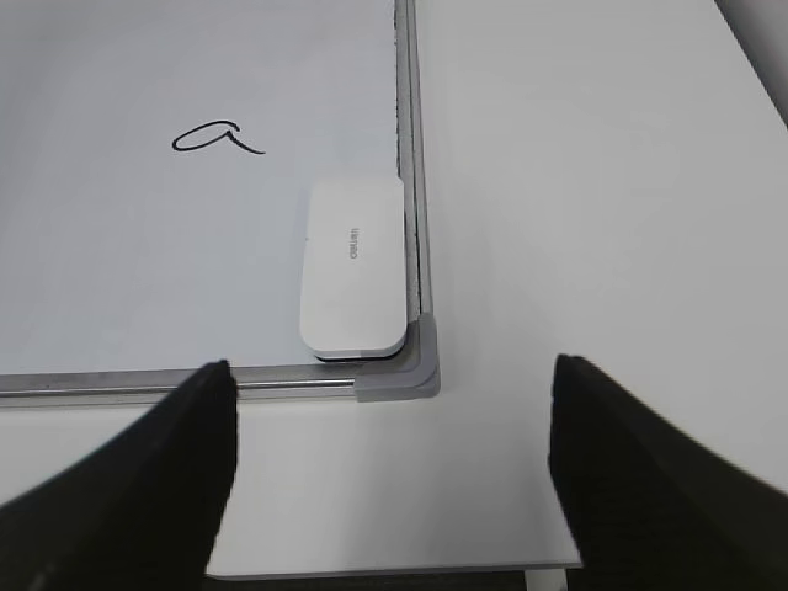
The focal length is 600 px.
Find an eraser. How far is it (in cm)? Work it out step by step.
Location: (355, 266)
Edges: (303, 267), (405, 267)
Apparent size = 405 - 303 = 102 px
Actual size ~ 6.0 cm
Distance = focal length * actual size / apparent size = 600 * 6.0 / 102 = 35.3 cm
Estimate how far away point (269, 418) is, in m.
0.348
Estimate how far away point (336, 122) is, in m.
0.479
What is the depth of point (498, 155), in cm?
45.2
